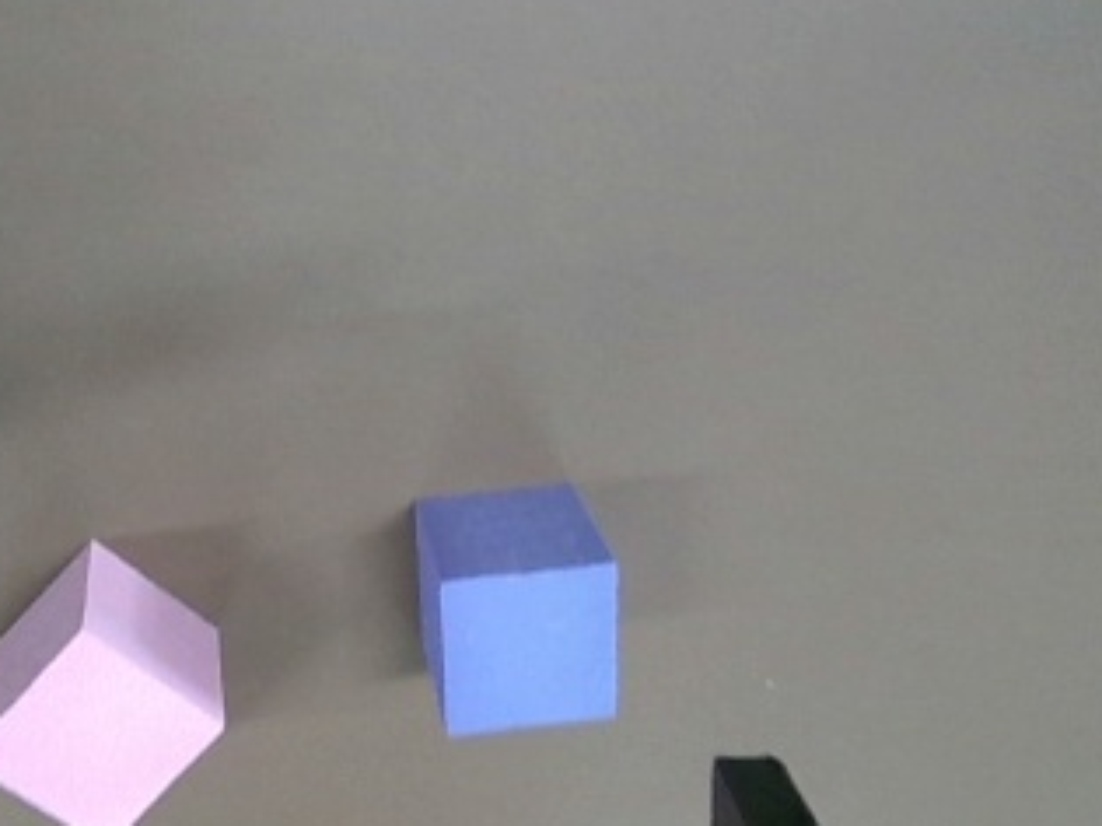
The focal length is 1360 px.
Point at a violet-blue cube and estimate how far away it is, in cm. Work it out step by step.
Position in the image: (516, 565)
Opposite edges: (509, 493), (533, 726)
Span in pixels = √((533 - 509)² + (726 - 493)²) = 234 px
Physical span ≈ 8.1 cm
Distance from the camera = focal length · physical span / span in pixels = 1360 · 8.1 / 234 = 47.1 cm
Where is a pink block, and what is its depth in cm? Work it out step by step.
Position in the image: (103, 687)
Opposite edges: (27, 800), (174, 596)
Span in pixels = √((174 - 27)² + (800 - 596)²) = 251 px
Physical span ≈ 8.2 cm
Distance from the camera = focal length · physical span / span in pixels = 1360 · 8.2 / 251 = 44.4 cm
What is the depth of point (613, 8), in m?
0.45
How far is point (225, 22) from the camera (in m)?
0.43
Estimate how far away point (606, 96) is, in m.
0.46
